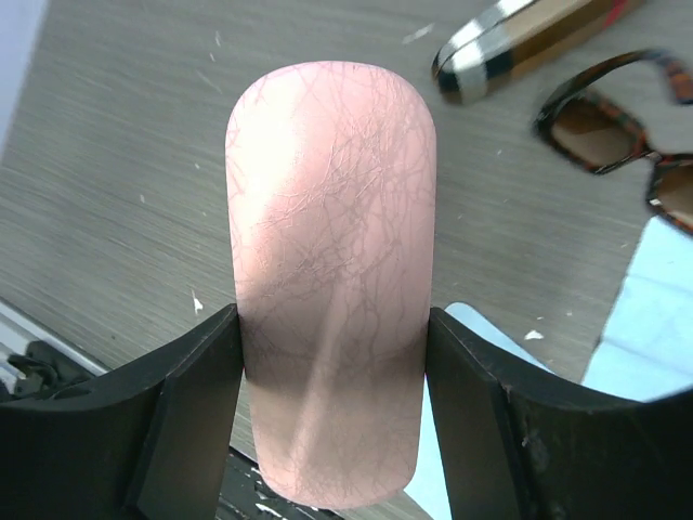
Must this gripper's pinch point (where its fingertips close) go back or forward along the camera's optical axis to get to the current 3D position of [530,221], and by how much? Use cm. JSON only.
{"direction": "forward", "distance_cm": 14.7}

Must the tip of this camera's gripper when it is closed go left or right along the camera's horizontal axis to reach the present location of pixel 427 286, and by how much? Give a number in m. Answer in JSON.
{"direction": "right", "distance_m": 0.028}

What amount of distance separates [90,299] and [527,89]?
1.447 ft

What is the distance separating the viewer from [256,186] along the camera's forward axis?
11.4 centimetres

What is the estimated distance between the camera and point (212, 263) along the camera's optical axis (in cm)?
38.3

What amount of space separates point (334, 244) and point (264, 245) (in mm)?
19

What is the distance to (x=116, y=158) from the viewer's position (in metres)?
0.427

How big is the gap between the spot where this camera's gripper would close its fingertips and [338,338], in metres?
0.026

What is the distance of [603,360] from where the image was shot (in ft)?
0.909

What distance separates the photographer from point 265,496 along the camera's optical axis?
1.170 ft

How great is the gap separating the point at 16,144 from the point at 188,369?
1.760ft

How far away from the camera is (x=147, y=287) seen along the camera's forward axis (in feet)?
1.337

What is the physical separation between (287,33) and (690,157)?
31.4cm

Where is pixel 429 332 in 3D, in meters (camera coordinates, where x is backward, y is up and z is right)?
(-0.137, -0.022, 0.029)

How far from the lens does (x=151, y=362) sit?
0.093 metres

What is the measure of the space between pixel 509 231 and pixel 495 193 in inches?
1.14

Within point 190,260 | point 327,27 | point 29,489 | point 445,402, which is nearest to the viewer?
point 29,489

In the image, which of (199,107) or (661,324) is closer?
(661,324)

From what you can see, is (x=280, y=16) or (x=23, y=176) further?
(x=23, y=176)

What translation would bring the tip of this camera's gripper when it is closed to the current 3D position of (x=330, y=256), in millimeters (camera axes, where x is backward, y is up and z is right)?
(33, 20, -1)

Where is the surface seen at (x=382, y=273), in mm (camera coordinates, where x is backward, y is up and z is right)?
(-119, -2, 12)

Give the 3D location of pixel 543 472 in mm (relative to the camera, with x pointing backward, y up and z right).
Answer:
(-63, -31, 30)

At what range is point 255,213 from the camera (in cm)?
11.6

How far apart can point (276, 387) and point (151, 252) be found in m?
0.324

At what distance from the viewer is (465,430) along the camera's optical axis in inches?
3.90

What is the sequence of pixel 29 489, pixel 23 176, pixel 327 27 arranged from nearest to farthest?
pixel 29 489 → pixel 327 27 → pixel 23 176

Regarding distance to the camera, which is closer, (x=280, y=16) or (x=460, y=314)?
(x=460, y=314)
